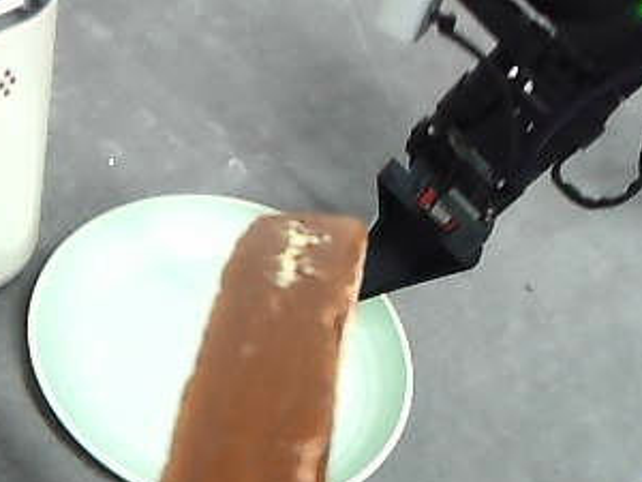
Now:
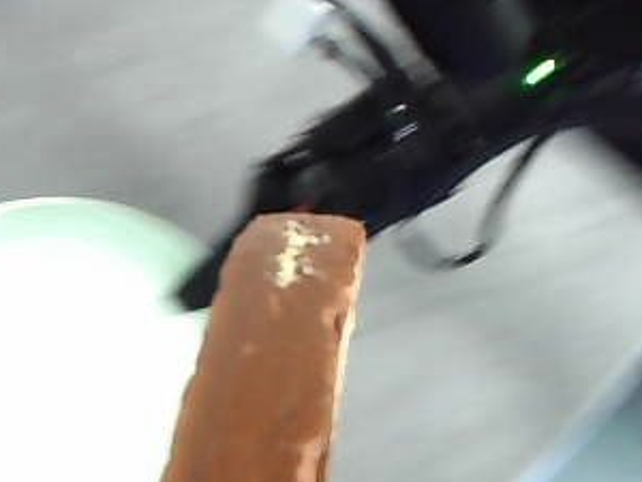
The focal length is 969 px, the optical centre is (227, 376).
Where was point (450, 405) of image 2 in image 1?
out of view
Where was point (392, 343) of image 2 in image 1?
[598, 236]
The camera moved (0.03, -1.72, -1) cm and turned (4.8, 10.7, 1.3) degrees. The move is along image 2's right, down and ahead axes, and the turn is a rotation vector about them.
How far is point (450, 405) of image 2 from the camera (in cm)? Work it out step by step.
Same point in image 1: out of view, so can't triangulate
Estimated depth ≈ 66.4 cm
